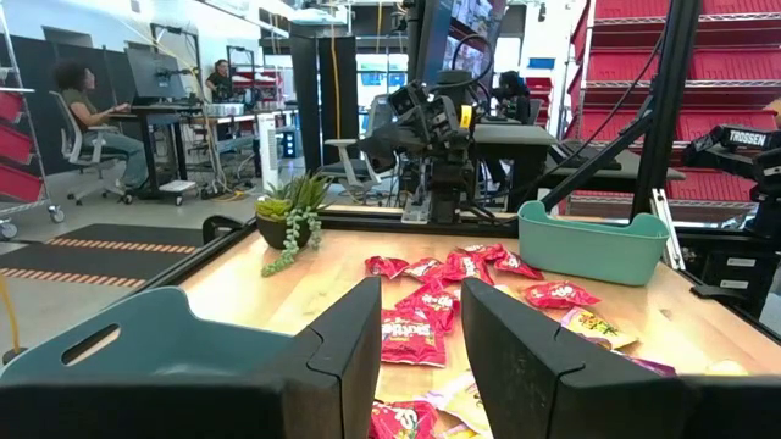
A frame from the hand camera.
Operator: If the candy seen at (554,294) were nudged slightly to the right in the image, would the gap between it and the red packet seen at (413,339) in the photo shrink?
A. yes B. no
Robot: B
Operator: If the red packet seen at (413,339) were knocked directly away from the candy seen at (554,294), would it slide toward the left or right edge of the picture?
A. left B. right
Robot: A
